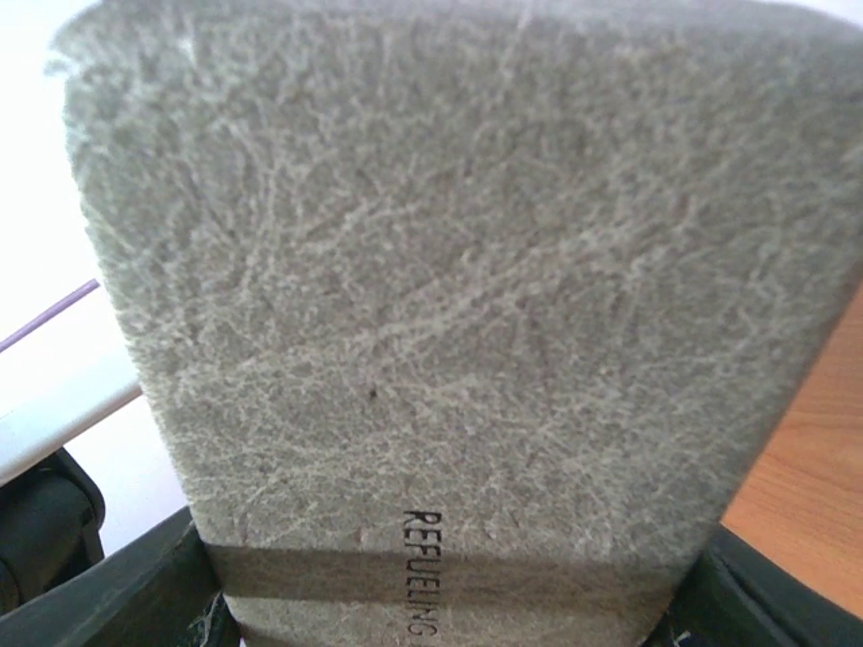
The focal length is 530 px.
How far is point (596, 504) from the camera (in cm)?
6.4
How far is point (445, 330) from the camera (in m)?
0.053
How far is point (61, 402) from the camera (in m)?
0.262
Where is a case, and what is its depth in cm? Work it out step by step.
Pixel: (445, 310)
Opposite edges: (120, 323), (835, 323)
Apparent span = 835 - 120 = 715 px
Actual span ≈ 7.2 cm
Depth = focal length · actual span / apparent span = 530 · 7.2 / 715 = 5.3 cm
